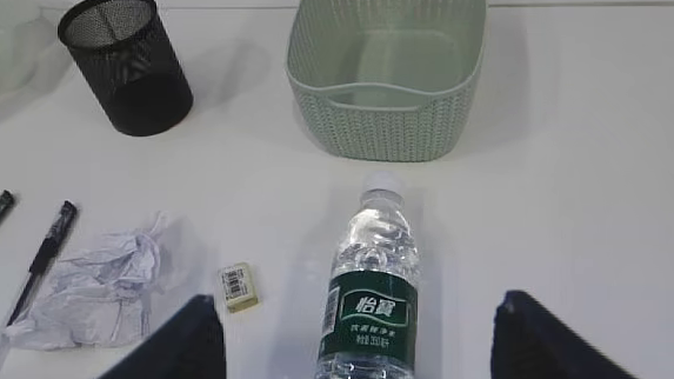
Operator: To reach the small eraser, does the green label need to go left or right, judging by the image?
Options: right | left
Robot: left
Operator: Picture the gripper moving 54 cm forward the way it points: would its fingertips end up past the small eraser?
Options: No | Yes
Robot: Yes
